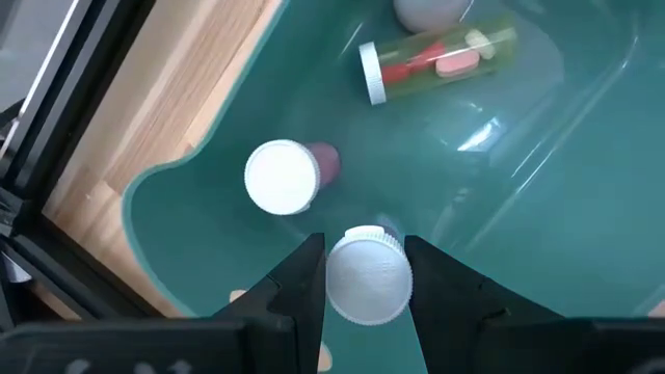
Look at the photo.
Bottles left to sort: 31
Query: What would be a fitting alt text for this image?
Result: A black gripper reaches for a white-capped bottle in a green tray that holds other small containers.
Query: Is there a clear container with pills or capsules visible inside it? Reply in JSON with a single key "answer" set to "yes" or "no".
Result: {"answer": "yes"}
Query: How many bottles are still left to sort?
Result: There are 31 bottles left to sort.
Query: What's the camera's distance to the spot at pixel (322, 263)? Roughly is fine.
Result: It's 9 centimeters away.
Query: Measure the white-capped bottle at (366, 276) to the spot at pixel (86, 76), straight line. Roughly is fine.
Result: They're about 19 centimeters apart.
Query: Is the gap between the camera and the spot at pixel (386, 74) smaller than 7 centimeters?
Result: nope
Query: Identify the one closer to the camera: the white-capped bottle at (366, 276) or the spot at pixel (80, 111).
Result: The white-capped bottle at (366, 276) sits closer.
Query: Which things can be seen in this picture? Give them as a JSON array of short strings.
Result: ["green tray", "white-capped bottles", "pills", "black gripper fingers", "wooden surface"]
